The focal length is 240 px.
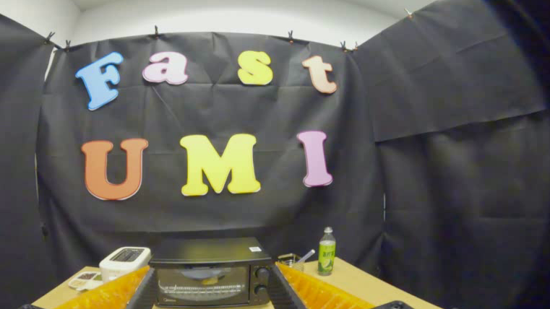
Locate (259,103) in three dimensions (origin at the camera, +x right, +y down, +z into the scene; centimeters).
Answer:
(-6.0, -26.8, 106.8)

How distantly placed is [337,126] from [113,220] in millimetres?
1133

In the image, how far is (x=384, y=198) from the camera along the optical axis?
117.3 centimetres

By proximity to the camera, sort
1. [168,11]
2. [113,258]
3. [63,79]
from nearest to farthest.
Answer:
[113,258] → [63,79] → [168,11]

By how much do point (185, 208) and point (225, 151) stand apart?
0.311 metres

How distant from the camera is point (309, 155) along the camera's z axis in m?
1.080

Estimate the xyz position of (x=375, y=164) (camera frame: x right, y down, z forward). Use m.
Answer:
(0.543, 0.043, 1.192)

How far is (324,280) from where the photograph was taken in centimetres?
66.8

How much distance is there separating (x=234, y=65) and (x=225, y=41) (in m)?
0.193

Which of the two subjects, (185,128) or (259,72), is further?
(259,72)

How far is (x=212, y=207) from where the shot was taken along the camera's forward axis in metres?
0.893

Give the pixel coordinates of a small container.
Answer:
(290, 260)

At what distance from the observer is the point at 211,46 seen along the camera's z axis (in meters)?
1.070

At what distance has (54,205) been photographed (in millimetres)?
655

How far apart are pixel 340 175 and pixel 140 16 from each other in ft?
5.053

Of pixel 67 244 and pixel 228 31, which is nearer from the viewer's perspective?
pixel 67 244

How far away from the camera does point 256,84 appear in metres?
1.089

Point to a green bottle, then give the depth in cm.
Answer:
[327,250], 72.5 cm

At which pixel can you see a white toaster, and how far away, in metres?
(124, 262), 0.473 metres

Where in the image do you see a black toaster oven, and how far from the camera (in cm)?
(211, 271), 47.8 cm

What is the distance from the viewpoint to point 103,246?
700 mm
